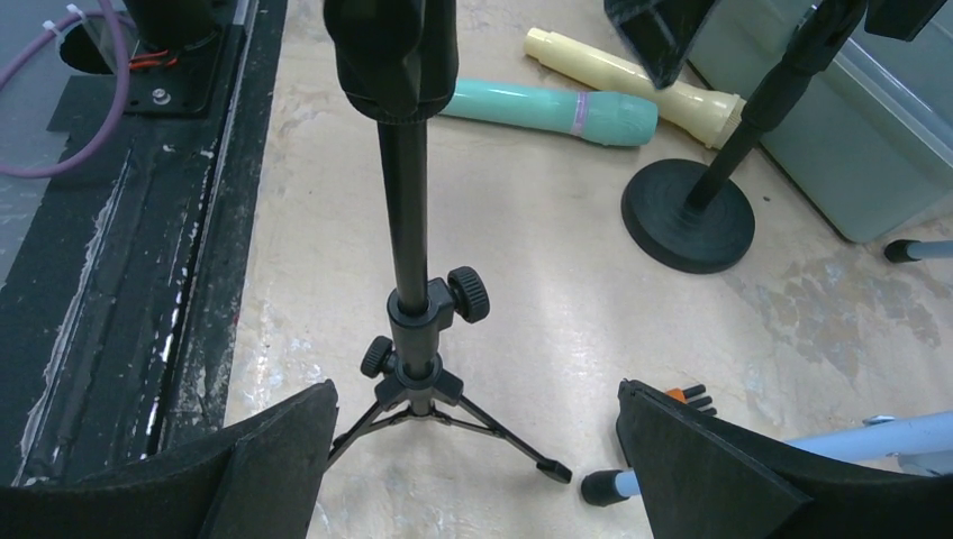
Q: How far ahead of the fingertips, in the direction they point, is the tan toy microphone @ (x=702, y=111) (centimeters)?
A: 32.9 cm
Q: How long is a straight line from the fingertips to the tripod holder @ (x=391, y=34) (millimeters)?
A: 105 mm
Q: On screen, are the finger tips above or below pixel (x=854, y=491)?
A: Above
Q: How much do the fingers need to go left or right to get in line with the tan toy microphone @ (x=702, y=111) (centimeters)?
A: Right 19.9 cm
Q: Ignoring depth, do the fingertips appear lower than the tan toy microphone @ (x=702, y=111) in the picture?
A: Yes
